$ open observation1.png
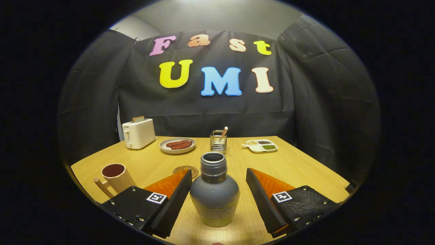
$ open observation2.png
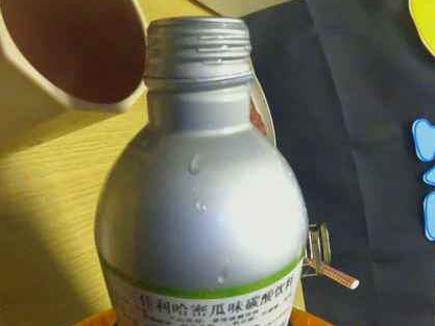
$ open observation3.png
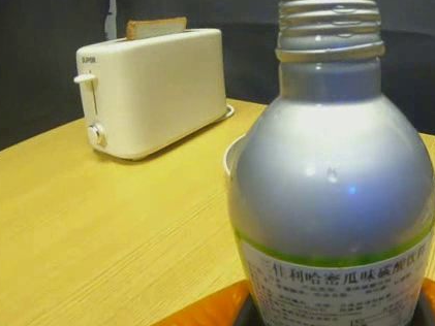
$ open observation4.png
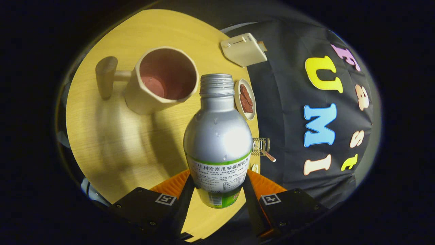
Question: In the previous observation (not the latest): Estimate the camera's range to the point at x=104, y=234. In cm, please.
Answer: 33

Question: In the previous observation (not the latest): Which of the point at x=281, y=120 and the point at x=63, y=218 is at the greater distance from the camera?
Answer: point at x=63, y=218

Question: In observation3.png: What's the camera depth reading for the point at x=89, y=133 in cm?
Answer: 48

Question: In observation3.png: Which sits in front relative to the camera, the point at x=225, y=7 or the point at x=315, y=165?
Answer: point at x=315, y=165

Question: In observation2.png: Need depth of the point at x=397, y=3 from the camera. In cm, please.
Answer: 67

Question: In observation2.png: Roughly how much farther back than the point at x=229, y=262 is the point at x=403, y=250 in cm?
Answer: 65

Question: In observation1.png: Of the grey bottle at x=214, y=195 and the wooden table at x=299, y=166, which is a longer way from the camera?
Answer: wooden table

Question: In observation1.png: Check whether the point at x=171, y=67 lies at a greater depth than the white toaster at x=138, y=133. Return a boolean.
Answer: true

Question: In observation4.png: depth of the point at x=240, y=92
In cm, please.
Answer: 48

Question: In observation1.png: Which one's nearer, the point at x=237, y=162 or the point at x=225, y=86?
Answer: point at x=237, y=162

